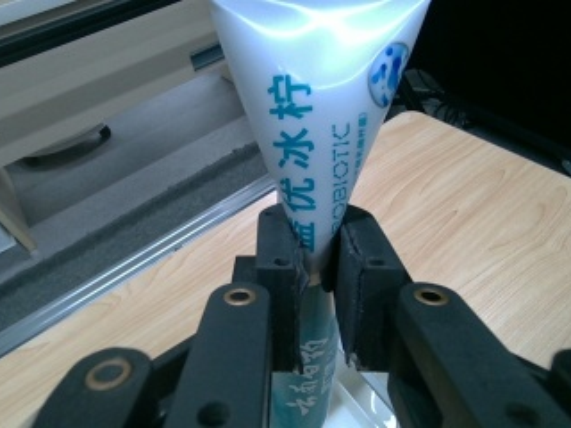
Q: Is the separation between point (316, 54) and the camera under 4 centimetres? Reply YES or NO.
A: NO
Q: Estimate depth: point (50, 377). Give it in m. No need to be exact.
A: 0.37 metres
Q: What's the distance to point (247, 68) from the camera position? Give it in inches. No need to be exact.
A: 3 inches
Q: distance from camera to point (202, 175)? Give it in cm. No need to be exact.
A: 156 centimetres
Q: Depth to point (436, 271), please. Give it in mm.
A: 401 millimetres
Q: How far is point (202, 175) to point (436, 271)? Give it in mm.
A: 1278 millimetres
